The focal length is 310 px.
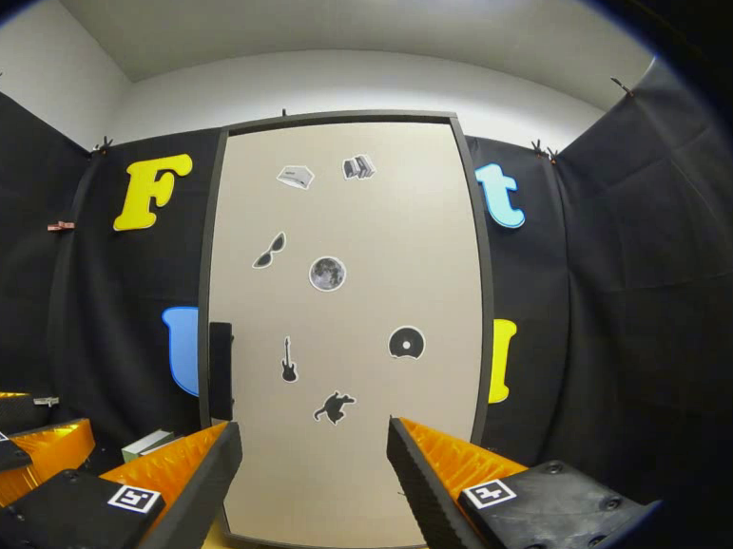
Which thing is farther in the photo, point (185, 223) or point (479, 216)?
point (185, 223)

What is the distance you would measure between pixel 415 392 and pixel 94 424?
1.12 metres

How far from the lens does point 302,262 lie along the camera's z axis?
0.41 meters

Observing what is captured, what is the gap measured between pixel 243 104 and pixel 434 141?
4.342 ft

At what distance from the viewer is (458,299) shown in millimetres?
385

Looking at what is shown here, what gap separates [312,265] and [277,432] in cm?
27.9

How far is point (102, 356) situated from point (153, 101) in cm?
177.4

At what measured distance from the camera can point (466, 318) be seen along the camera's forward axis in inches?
14.95

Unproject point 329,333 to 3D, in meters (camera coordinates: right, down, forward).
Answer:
(-0.048, 0.089, 0.393)

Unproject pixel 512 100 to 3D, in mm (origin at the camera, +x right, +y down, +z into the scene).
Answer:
(974, -1206, 1422)

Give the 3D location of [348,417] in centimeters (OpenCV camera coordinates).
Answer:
(-1.7, 21.7, 36.9)

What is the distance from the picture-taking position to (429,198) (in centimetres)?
41.5

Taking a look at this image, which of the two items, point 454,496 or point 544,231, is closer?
point 454,496

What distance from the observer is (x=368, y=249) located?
0.41 m

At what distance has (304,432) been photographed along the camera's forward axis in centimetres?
36.6

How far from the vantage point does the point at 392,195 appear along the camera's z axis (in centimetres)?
42.2

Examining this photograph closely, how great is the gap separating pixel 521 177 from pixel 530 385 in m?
1.01

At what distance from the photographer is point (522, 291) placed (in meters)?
1.10

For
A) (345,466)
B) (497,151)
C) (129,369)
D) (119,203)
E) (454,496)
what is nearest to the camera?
(454,496)

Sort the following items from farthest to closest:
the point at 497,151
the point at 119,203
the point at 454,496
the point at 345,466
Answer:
1. the point at 497,151
2. the point at 119,203
3. the point at 345,466
4. the point at 454,496

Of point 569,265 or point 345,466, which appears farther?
point 569,265

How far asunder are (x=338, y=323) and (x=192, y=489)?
0.33m

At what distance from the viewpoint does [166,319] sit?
32.78 inches
